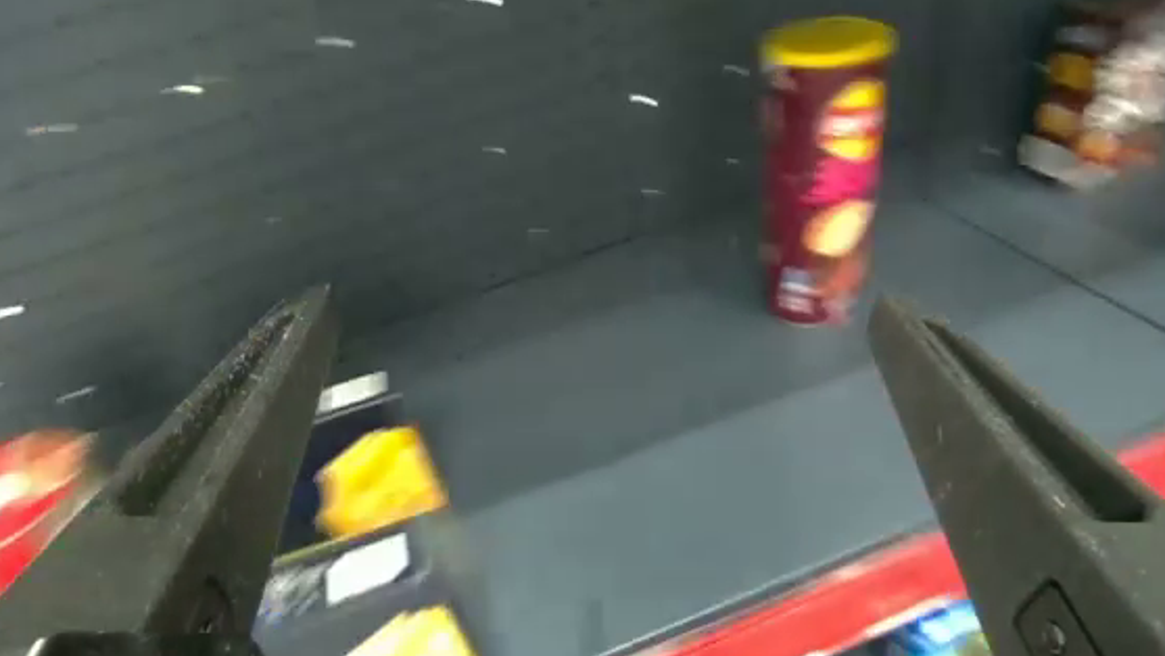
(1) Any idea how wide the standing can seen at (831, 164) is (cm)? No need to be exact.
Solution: 7cm
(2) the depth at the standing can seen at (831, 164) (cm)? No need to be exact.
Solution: 45cm
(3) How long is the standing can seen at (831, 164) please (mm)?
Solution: 216mm
